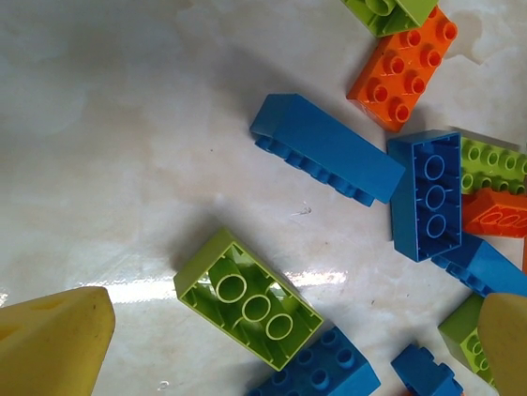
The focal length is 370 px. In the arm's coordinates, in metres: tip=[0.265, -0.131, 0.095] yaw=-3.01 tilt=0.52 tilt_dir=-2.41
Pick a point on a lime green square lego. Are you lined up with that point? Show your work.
Lime green square lego: at (226, 283)
Where the gripper would land: (225, 228)
Error right in the image ≈ -0.001 m
Error up in the image ≈ -0.024 m
Image right, in the arm's axes = (cos(yaw), sin(yaw)) = (cos(-3.01), sin(-3.01)) = (-0.991, -0.131)
Image up, in the arm's axes = (-sin(yaw), cos(yaw)) = (0.131, -0.991)
Move = error right × image right + error up × image up = -0.001 × (-0.991, -0.131) + (-0.024) × (0.131, -0.991) = (-0.002, 0.024) m
Goal = tip + move = (0.265, -0.131) + (-0.002, 0.024) = (0.263, -0.107) m
Length of the move = √((-0.002)² + 0.024²) = 0.024 m
Lined up (within 0.02 m)? 0.024 ≥ 0.02, so no
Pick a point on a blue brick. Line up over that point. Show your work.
Blue brick: at (294, 130)
Where the gripper would land: (225, 228)
Error right in the image ≈ 0.023 m
Error up in the image ≈ 0.041 m
Image right, in the arm's axes = (cos(yaw), sin(yaw)) = (cos(-3.01), sin(-3.01)) = (-0.991, -0.131)
Image up, in the arm's axes = (-sin(yaw), cos(yaw)) = (0.131, -0.991)
Move = error right × image right + error up × image up = 0.023 × (-0.991, -0.131) + 0.041 × (0.131, -0.991) = (-0.017, -0.044) m
Goal = tip + move = (0.265, -0.131) + (-0.017, -0.044) = (0.248, -0.175) m
Length of the move = √((-0.017)² + (-0.044)²) = 0.047 m
Lined up already (within 0.02 m)? 0.047 ≥ 0.02, so no
